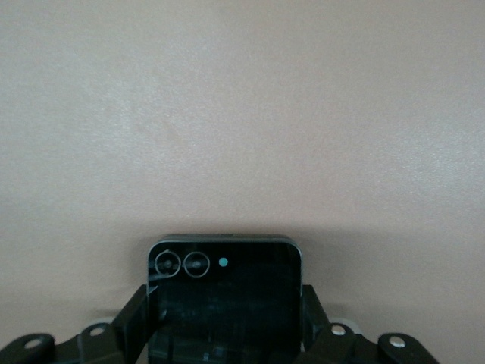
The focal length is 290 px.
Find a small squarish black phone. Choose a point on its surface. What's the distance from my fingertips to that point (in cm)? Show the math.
Where the fingertips would meet: at (226, 296), depth: about 16.4 cm
Small squarish black phone: at (224, 292), depth: about 12.8 cm
Ahead = object depth - fingertip depth = 12.8 - 16.4 = -3.6 cm
Right of the fingertips: about 0.1 cm
Down from the fingertips: about -1.5 cm
Distance = sqrt(ahead^2 + right^2 + down^2) = sqrt((-3.6)^2 + 0.1^2 + (-1.5)^2) = 3.9 cm
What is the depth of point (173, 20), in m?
0.149
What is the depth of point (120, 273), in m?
0.148
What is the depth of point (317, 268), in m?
0.156
